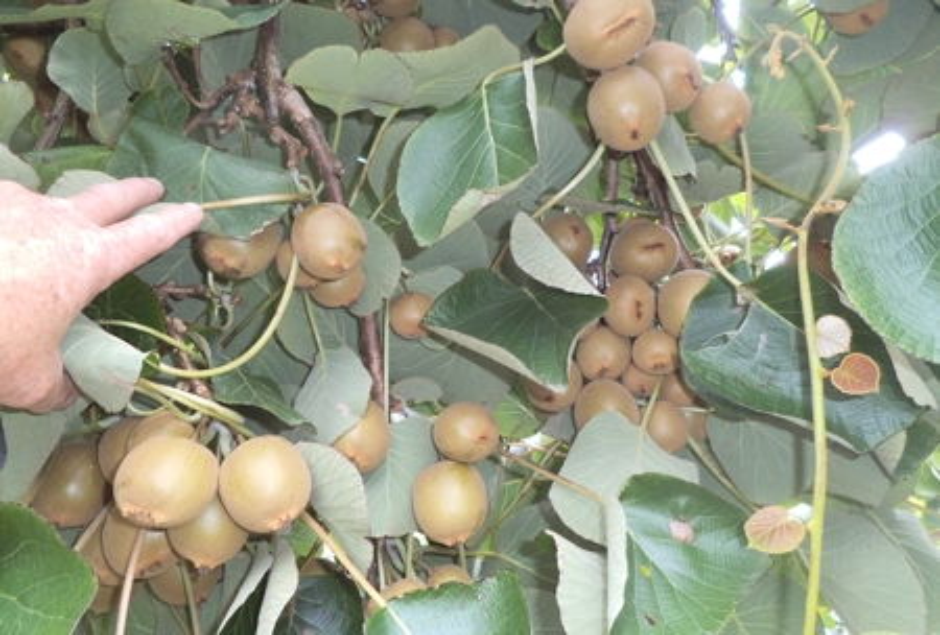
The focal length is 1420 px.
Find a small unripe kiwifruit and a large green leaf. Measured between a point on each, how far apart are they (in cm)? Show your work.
Small unripe kiwifruit: at (264, 483), depth ≈ 61.7 cm
Large green leaf: at (780, 358), depth ≈ 68.9 cm
Difference across the image ≈ 24.5 cm
Depth difference = 68.9 − 61.7 = 7.2 cm
Distance = √(difference across the image² + depth difference²) = √(24.5² + 7.2²) = 25.5 cm
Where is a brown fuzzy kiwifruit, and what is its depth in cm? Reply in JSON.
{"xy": [166, 481], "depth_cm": 60.6}
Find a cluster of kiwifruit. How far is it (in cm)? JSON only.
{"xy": [168, 502], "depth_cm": 60.6}
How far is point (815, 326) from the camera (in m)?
0.635
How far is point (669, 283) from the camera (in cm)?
76.2
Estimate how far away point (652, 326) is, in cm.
77.4
